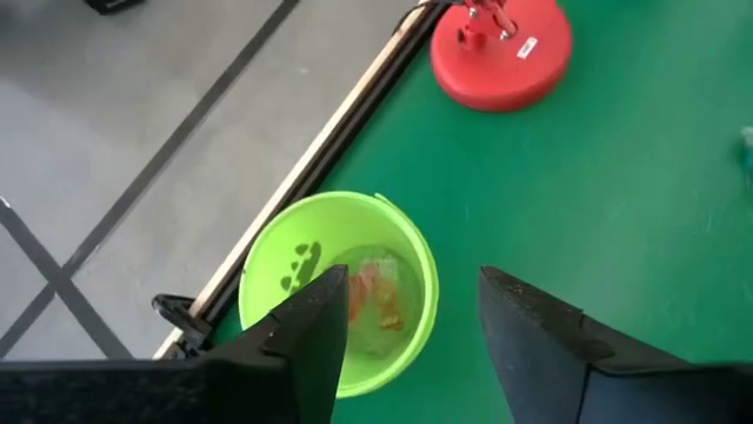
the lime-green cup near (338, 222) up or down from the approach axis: Down.
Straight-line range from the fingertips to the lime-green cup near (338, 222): 23.6cm.
